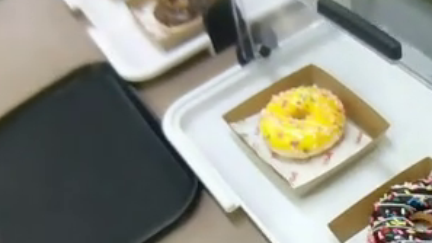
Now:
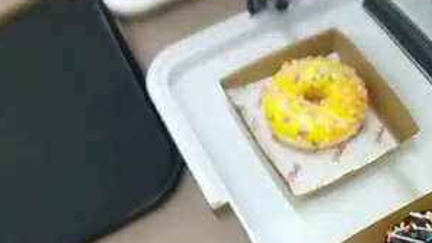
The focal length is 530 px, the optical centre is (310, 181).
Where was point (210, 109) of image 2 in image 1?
[217, 140]
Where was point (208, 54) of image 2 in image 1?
[212, 99]
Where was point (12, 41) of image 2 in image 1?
[44, 116]
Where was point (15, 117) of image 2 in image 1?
[52, 173]
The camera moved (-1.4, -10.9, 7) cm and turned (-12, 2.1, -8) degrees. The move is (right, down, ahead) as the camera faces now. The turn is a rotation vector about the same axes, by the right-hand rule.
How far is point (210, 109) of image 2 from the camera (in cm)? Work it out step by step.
In image 1: (217, 140)
Lens distortion: small
Without the rotation = (217, 140) rotated by (12, -2.1, 8) degrees = (207, 10)
Disparity in y = 10 - 109 = -99 px
Pixels from centre = 10 - 181 = -171 px
Depth = (focal length * move down - pixels from centre * move ahead) / disparity = (530 * (-10.9) - (-171) * 7) / (-99) = (-5777 - (-1197)) / (-99) = -4580 / (-99) = 46.3 cm
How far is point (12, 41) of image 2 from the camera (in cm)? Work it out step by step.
In image 1: (44, 116)
Lens distortion: too large to triangulate
Estimated depth ≈ 53.4 cm
